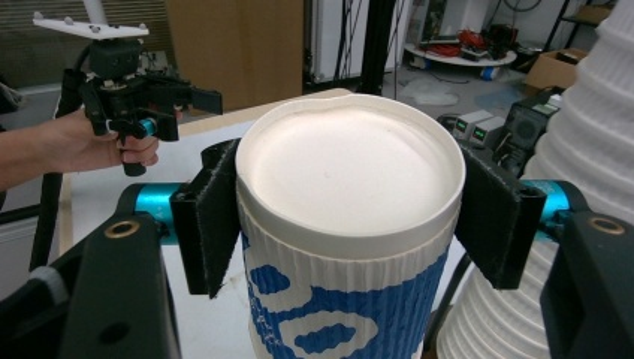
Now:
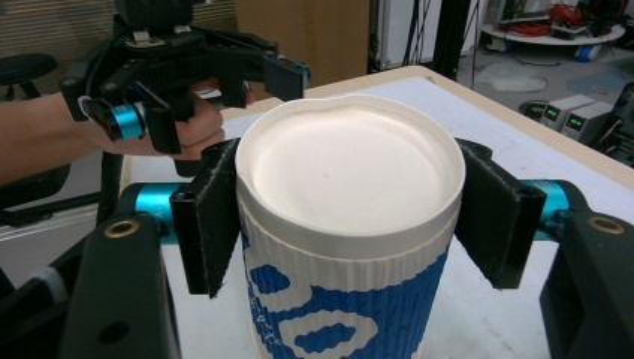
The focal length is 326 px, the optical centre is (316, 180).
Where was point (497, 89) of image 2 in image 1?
[418, 102]
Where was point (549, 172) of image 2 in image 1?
hidden
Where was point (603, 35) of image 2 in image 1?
[500, 58]
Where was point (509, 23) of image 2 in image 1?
[427, 44]
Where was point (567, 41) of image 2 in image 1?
[473, 62]
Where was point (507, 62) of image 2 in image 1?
[427, 78]
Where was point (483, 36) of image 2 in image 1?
[406, 54]
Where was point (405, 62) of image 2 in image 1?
[336, 77]
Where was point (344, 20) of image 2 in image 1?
[279, 35]
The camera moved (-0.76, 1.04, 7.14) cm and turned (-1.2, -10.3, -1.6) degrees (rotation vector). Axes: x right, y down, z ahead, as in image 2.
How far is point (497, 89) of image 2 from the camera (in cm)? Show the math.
In image 1: (418, 102)
Lens distortion: small
With the camera's turn undone = (418, 102) rotated by (1.2, 10.3, 1.6) degrees = (490, 92)
Parallax in x = 490 - 497 = -7 px, too small to triangulate
Estimated depth ~ 206.0 cm
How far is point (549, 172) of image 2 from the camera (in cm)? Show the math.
In image 1: hidden, so can't triangulate
Estimated depth ~ 37.0 cm
